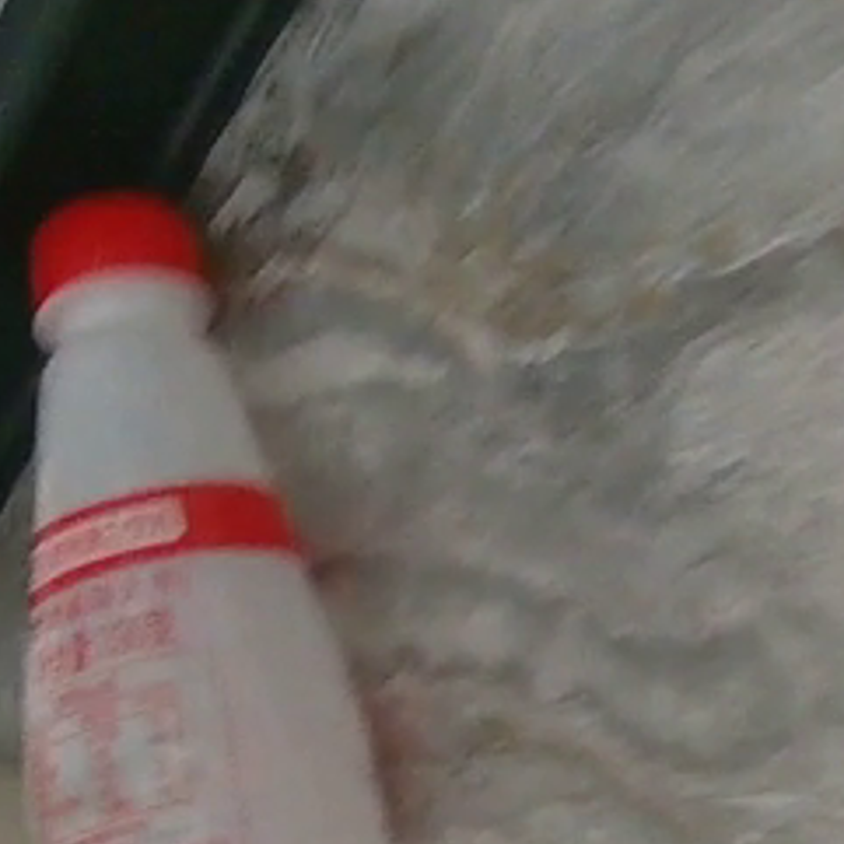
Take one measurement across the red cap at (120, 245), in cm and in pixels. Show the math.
True size ≈ 2.9 cm
Edges: (34, 256), (197, 236)
Apparent size = √((197 - 34)² + (256 - 236)²) = 164 px
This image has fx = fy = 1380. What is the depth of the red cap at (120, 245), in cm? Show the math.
Distance = focal length · true size / apparent size = 1380 · 2.9 / 164 = 24.4 cm
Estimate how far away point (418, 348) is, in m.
0.248
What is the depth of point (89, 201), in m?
0.247
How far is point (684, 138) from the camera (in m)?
0.227
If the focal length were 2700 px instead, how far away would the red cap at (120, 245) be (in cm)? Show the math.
Distance = focal length · true size / apparent size = 2700 · 2.9 / 164 = 47.7 cm
